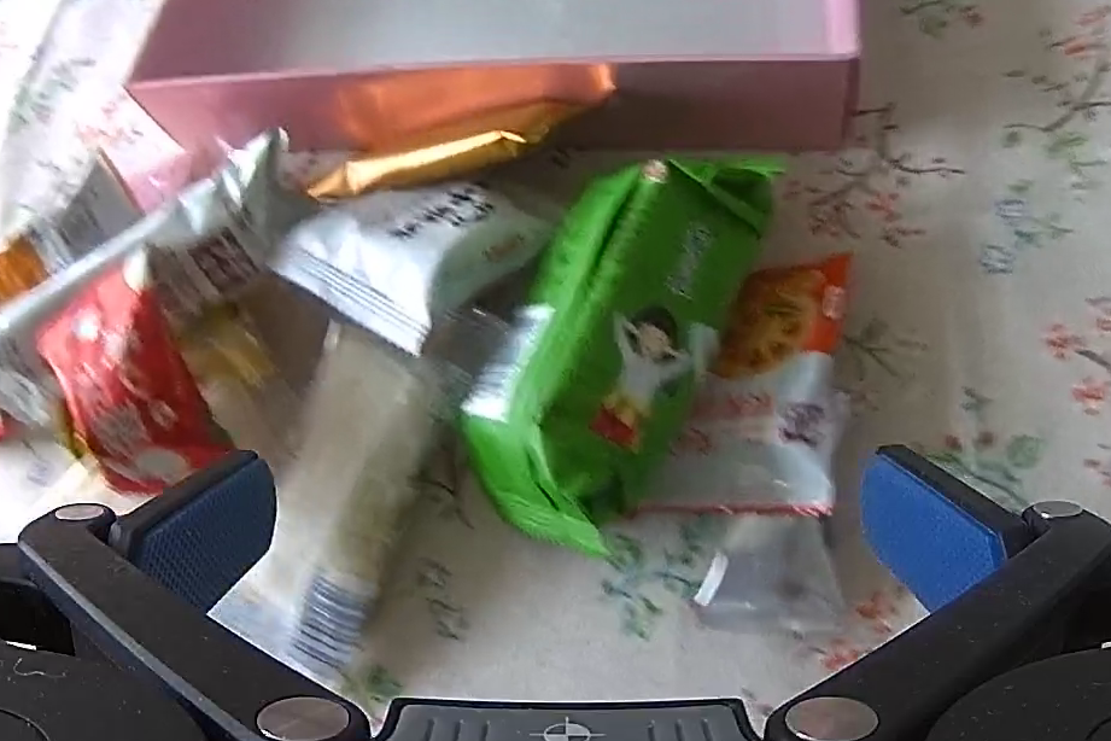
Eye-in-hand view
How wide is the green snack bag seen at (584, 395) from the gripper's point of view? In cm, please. The real-world width of the green snack bag seen at (584, 395) is close to 4.9 cm.
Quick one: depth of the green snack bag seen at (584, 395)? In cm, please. In this image, the depth of the green snack bag seen at (584, 395) is roughly 20.9 cm.
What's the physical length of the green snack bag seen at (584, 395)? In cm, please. The true length of the green snack bag seen at (584, 395), not its pixel size, is 10.7 cm.
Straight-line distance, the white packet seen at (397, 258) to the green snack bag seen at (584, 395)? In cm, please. The distance separating the white packet seen at (397, 258) and the green snack bag seen at (584, 395) is roughly 6.7 cm.
